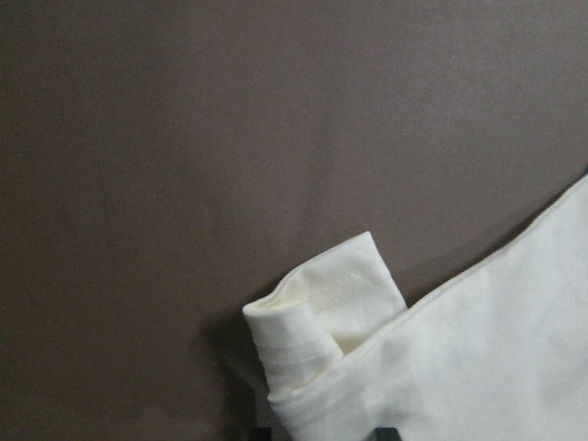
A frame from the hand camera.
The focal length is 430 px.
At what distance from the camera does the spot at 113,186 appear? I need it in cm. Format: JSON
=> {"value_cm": 15.2}
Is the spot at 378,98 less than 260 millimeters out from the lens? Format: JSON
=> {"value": true}
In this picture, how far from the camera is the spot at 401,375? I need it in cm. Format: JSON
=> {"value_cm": 15.6}
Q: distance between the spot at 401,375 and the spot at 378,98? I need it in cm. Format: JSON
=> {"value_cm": 10.7}
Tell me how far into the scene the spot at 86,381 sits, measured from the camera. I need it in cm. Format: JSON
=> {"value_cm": 14.9}
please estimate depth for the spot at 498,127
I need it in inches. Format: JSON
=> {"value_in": 7.1}
